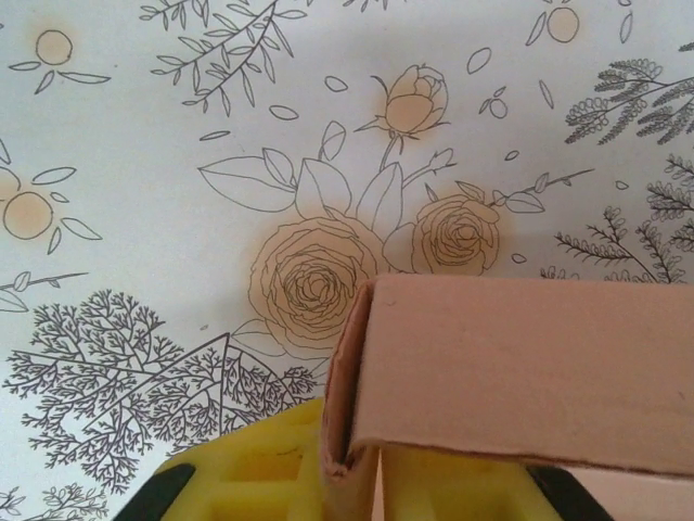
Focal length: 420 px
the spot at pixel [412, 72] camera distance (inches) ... 4.4
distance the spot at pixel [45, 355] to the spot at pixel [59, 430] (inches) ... 0.9
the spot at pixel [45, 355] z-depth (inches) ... 4.5
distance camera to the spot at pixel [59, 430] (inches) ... 4.7
